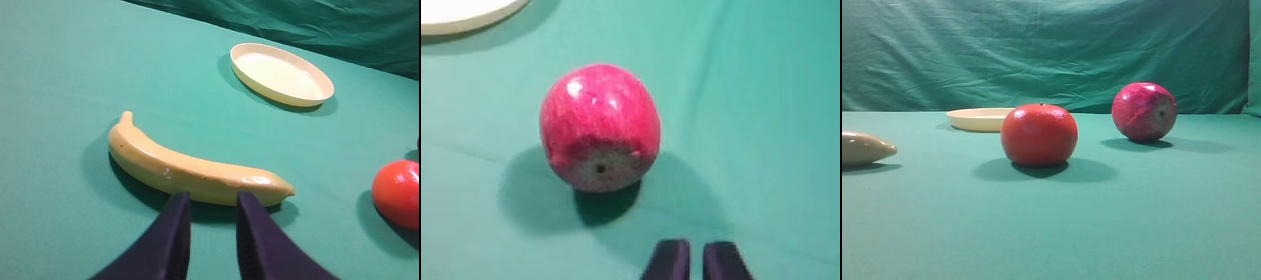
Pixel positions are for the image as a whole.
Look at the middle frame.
width check, the apple seen at (599, 128) vs 3 cm: is it wider
True or false?
=> True
